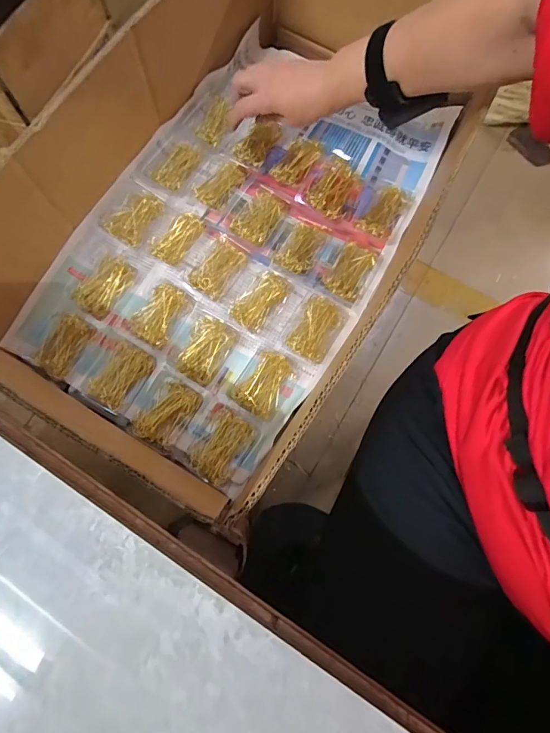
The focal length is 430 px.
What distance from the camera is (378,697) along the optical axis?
23.3 cm

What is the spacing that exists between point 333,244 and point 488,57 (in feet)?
0.798

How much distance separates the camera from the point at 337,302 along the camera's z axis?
51.3 centimetres

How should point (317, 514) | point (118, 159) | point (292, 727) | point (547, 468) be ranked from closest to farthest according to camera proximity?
point (292, 727), point (547, 468), point (118, 159), point (317, 514)

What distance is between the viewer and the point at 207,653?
226 millimetres

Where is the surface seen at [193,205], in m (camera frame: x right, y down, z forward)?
(-0.107, -0.213, 0.541)

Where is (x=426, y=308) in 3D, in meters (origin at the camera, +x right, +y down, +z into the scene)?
(0.388, -0.157, 1.106)

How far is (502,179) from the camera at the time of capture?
1194mm

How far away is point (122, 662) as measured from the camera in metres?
0.225

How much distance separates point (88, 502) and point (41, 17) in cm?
94.6

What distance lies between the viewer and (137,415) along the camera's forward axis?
19.07 inches

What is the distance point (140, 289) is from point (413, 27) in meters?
0.374

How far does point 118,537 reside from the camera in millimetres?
237

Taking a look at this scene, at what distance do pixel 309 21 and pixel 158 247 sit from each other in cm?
40.2

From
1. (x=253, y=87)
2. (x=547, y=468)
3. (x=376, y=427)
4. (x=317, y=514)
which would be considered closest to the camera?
(x=547, y=468)

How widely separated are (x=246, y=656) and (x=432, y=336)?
997 millimetres

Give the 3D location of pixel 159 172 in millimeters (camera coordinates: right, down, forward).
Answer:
(-147, -250, 523)

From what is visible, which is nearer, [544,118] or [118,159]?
[544,118]

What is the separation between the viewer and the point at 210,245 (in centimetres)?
51.9

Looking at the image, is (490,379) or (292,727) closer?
(292,727)

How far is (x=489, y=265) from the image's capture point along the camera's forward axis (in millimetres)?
1178

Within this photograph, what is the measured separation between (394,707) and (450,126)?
605mm

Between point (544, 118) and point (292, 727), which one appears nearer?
point (292, 727)
